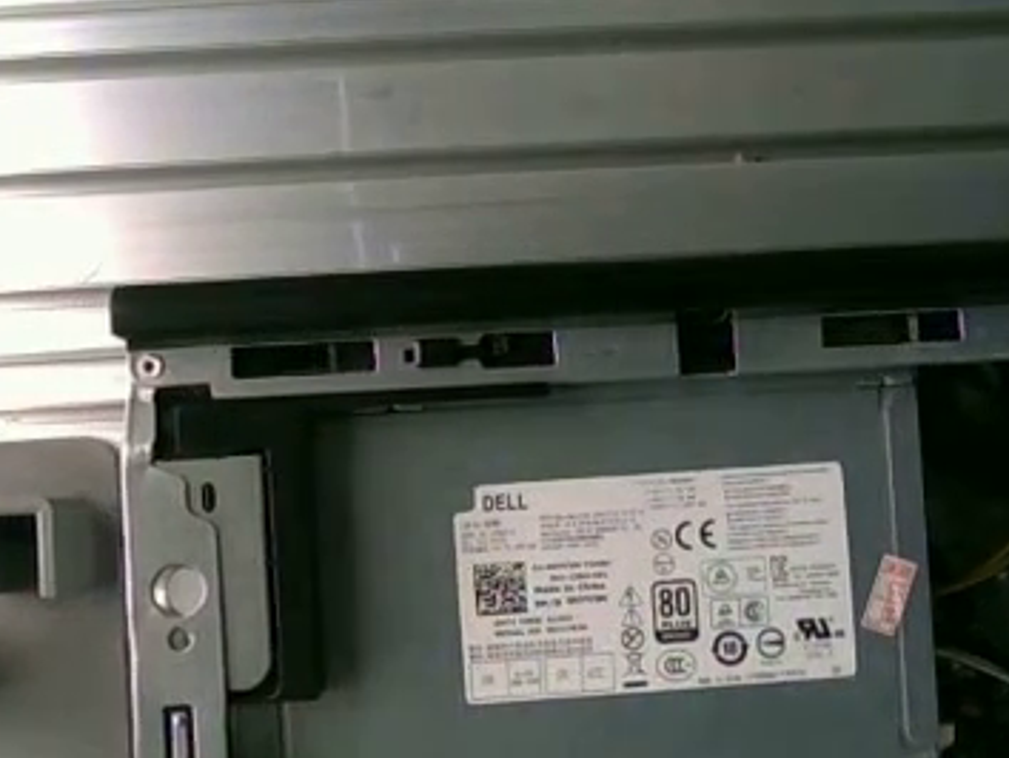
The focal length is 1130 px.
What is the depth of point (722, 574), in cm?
22.2
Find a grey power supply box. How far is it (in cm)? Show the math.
Pixel: (597, 588)
Edges: (324, 606), (918, 568)
Apparent size = √((918 − 324)² + (606 − 568)²) = 595 px
Physical size ≈ 11.7 cm
Depth = focal length × physical size ÷ apparent size = 1130 × 11.7 ÷ 595 = 22.2 cm
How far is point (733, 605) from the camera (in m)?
0.221
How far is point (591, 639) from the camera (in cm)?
22.1
